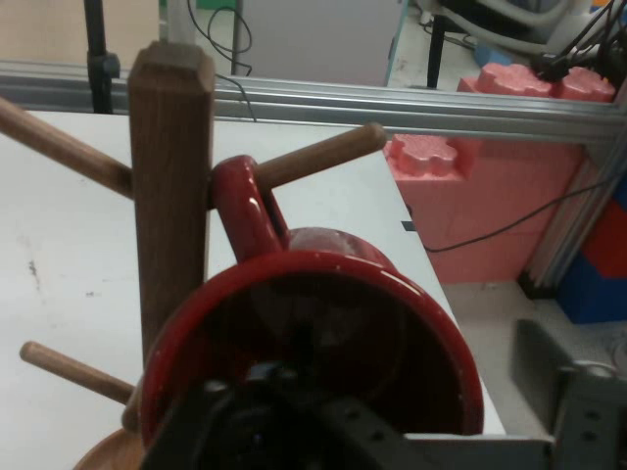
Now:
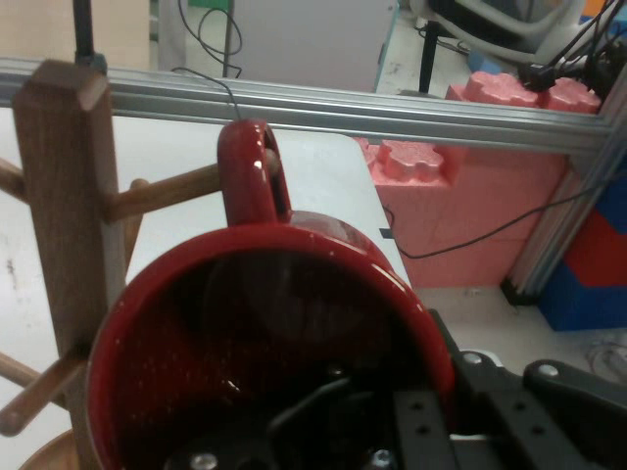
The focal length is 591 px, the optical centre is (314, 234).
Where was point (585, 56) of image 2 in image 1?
[597, 44]
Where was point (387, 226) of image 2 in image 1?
[409, 219]
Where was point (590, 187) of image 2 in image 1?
[607, 177]
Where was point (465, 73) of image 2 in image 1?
[472, 68]
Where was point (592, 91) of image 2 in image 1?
[605, 79]
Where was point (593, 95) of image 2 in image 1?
[607, 83]
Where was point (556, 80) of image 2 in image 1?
[569, 70]
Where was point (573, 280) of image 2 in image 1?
[592, 272]
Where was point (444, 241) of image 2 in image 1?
[459, 235]
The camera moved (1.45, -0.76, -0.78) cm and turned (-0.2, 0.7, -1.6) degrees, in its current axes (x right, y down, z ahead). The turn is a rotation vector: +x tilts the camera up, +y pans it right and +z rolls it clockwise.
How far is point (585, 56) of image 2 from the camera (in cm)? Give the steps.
In image 1: (597, 44)
Lens distortion: small
Corrected for the turn = (597, 44) rotated by (0.2, -0.7, 1.6) degrees = (594, 51)
Shift in x = 594 - 585 = 9 px, too small to triangulate
Depth ≈ 124.8 cm
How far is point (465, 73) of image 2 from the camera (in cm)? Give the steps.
In image 1: (472, 68)
Lens distortion: small
Corrected for the turn = (472, 68) rotated by (0.2, -0.7, 1.6) degrees = (469, 71)
Shift in x = 469 - 465 = 4 px, too small to triangulate
Depth ≈ 250.2 cm
